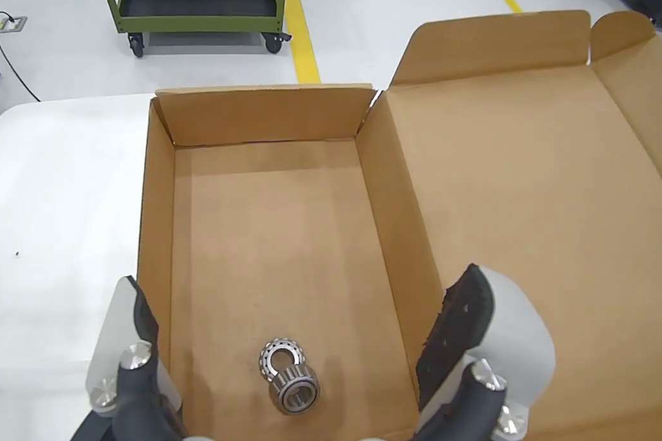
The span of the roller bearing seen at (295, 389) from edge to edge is 4 centimeters.
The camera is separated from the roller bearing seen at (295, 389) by 22 centimeters.
